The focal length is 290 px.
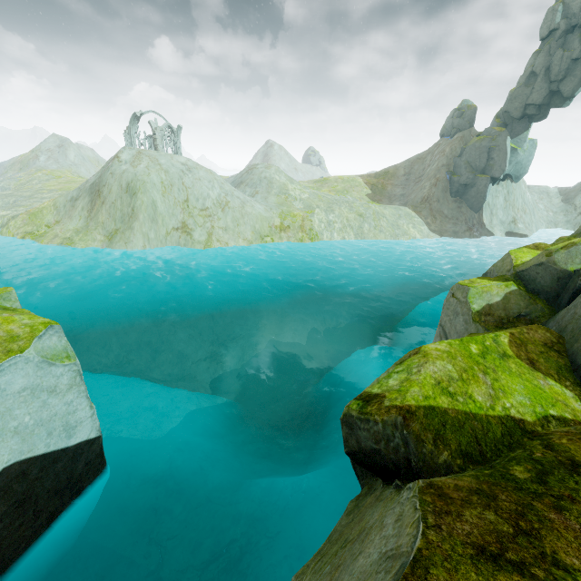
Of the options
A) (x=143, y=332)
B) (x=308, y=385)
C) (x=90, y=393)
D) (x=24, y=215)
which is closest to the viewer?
(x=90, y=393)

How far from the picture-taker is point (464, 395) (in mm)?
5371

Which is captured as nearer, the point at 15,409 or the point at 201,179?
the point at 15,409

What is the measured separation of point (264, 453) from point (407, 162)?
5469 cm

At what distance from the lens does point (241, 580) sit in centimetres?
766

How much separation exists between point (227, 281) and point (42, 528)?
2163 centimetres

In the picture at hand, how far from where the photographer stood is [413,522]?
3.35 metres

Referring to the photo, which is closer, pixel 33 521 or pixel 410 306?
pixel 33 521

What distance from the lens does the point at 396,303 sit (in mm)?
32469

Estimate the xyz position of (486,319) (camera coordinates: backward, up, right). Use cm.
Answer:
(-1037, -102, 698)

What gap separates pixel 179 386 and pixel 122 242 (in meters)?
15.6

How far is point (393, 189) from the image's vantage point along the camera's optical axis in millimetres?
49781

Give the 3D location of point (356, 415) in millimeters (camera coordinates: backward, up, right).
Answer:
(-5512, -2368, 1249)

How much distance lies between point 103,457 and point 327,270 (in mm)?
27156

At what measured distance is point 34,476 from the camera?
235 inches

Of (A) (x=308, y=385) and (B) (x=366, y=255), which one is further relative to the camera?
(B) (x=366, y=255)

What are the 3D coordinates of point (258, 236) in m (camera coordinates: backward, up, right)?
(-32.34, 6.01, -3.59)

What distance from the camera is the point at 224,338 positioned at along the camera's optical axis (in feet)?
82.1

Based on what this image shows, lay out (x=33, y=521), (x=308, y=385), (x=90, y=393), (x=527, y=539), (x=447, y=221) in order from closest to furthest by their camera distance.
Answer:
(x=527, y=539)
(x=33, y=521)
(x=90, y=393)
(x=308, y=385)
(x=447, y=221)

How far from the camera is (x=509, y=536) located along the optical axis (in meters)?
3.02

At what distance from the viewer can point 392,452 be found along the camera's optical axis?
4867mm

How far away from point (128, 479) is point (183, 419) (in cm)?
296

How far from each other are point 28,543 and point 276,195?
36304 mm
